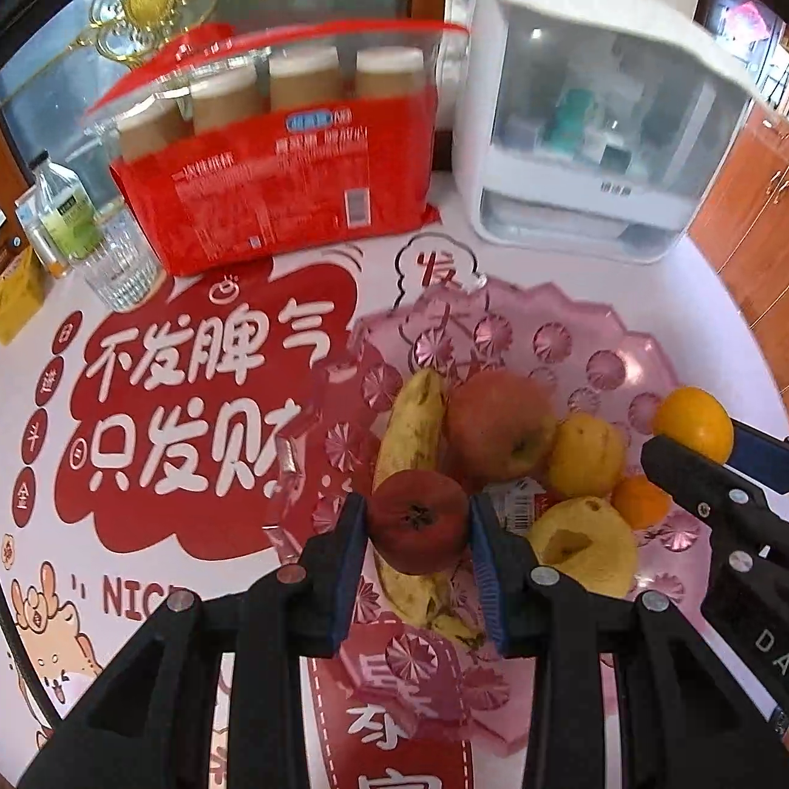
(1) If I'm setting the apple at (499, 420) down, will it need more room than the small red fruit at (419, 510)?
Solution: yes
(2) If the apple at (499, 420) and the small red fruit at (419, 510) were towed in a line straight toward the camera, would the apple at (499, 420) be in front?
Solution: no
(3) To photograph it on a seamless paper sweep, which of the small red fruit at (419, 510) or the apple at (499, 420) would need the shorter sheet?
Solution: the small red fruit
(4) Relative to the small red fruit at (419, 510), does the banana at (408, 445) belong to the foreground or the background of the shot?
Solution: the background
